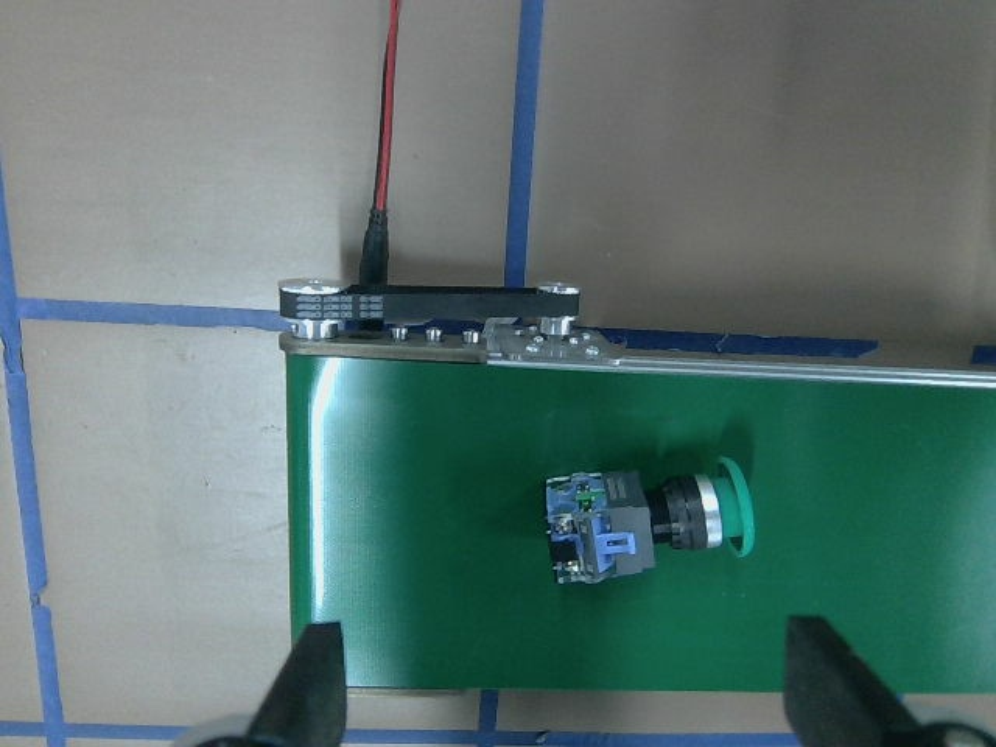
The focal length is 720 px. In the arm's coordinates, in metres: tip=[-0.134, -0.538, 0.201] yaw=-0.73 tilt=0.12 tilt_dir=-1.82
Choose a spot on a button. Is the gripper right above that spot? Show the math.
Button: pixel (637, 520)
Where the gripper would land: (515, 443)
Offset right in the picture ≈ 0.045 m
Offset up in the picture ≈ -0.024 m
Picture right, in the arm's axes = (cos(yaw), sin(yaw)) = (cos(-0.73), sin(-0.73)) = (0.745, -0.667)
Picture up, in the arm's axes = (-sin(yaw), cos(yaw)) = (0.667, 0.745)
Move = offset right × picture right + offset up × picture up = 0.045 × (0.745, -0.667) + (-0.024) × (0.667, 0.745) = (0.018, -0.048) m
New position = tip + move = (-0.134, -0.538) + (0.018, -0.048) = (-0.116, -0.586) m
Distance to move = √(0.018² + (-0.048)²) = 0.051 m
Lined up (within 0.02 m)? 0.051 ≥ 0.02, so no
